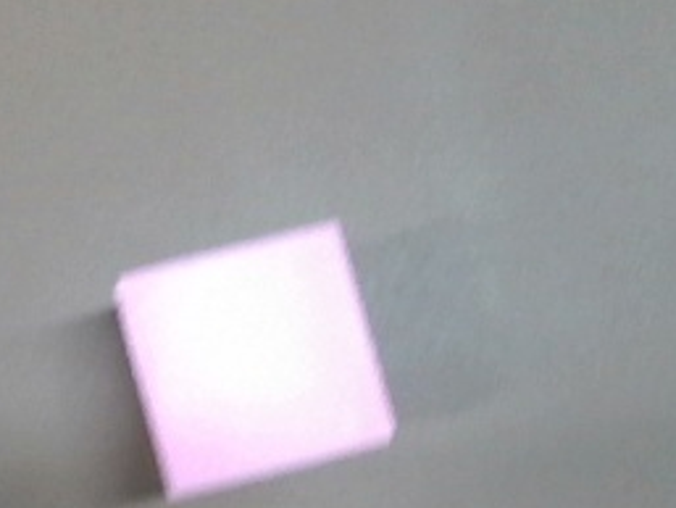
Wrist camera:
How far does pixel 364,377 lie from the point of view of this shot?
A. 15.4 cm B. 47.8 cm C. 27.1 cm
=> C. 27.1 cm
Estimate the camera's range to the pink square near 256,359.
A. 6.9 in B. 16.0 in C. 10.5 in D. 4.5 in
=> C. 10.5 in
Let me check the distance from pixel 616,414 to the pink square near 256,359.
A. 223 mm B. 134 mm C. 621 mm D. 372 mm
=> B. 134 mm
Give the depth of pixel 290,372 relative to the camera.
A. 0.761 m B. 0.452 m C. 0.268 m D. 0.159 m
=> C. 0.268 m
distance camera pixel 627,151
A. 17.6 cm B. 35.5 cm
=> B. 35.5 cm
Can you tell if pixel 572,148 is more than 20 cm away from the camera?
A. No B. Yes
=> B. Yes
